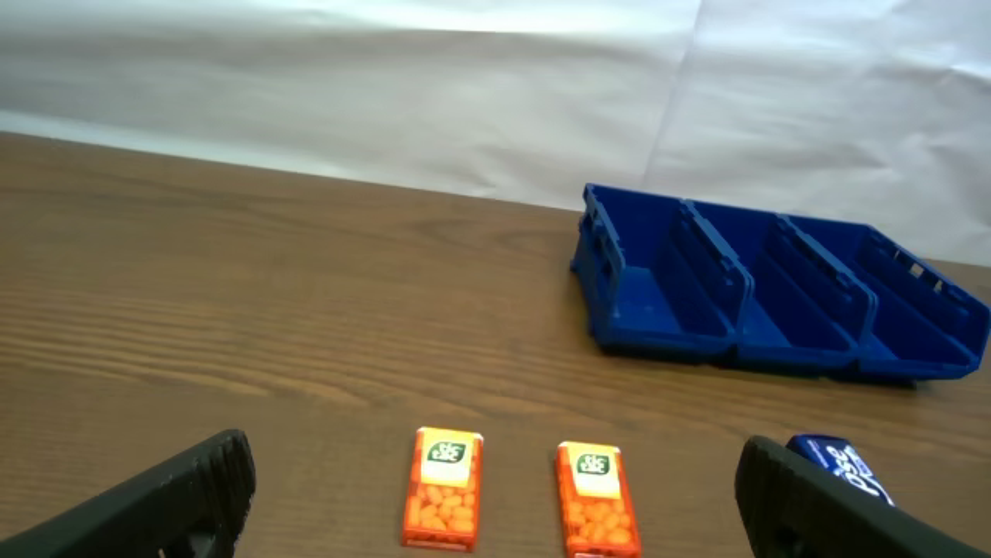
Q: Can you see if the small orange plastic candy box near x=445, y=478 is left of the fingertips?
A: yes
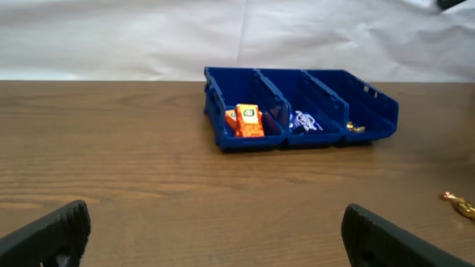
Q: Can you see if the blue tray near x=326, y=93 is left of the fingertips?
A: no
